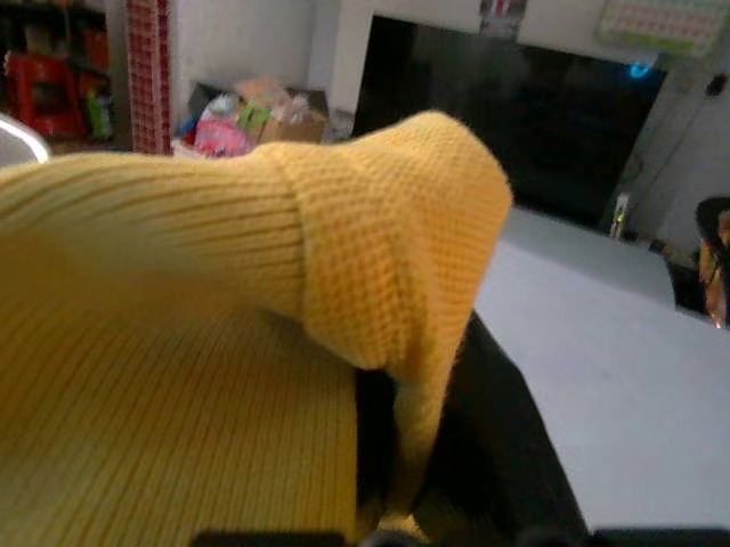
the spot at pixel <222, 393> depth from viewpoint: 6.8 cm.
Distance (the spot at pixel <38, 209>, the spot at pixel <270, 358>): 3.9 cm.
line length the spot at pixel <96, 248> to the spot at pixel <18, 287>: 1.2 cm.
more distant: the spot at pixel <111, 440> or the spot at pixel <630, 498>: The spot at pixel <630, 498>.
distance from camera to the spot at pixel <270, 358>: 7.0 cm.
